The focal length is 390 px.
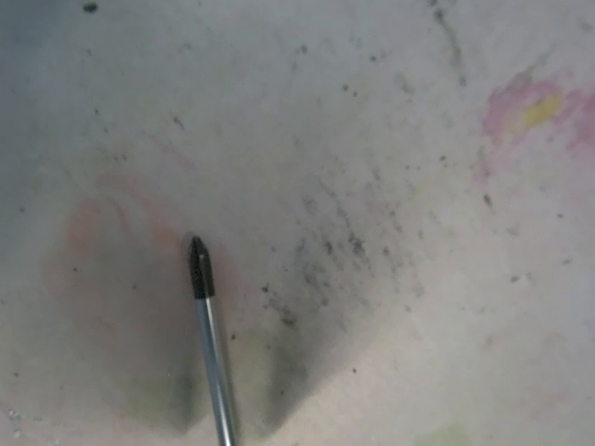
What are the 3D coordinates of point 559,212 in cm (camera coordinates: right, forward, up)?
(5.6, 9.8, 0.2)

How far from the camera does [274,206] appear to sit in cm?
8.9

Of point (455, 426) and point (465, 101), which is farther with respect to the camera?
point (455, 426)

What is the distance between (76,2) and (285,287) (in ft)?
0.237

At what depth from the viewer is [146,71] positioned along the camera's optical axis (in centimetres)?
7.8

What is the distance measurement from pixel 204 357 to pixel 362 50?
73 millimetres

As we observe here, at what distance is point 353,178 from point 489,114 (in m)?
0.029

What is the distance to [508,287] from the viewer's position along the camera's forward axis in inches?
3.99

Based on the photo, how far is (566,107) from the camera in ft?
0.302

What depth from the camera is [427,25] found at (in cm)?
8.4

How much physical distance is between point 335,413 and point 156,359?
0.050 metres

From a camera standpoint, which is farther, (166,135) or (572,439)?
(572,439)

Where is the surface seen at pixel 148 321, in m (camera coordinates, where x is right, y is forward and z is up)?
(-0.038, 0.091, -0.023)

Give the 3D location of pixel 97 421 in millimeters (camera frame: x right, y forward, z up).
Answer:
(-55, 96, -52)

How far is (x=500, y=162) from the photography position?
0.306ft

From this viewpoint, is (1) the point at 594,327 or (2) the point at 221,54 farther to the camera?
(1) the point at 594,327

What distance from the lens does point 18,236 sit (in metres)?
0.082

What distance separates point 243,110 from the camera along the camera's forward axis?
0.271 ft

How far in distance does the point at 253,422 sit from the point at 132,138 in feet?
0.245

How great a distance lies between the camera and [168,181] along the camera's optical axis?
0.275 feet

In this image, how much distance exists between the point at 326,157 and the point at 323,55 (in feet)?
0.063
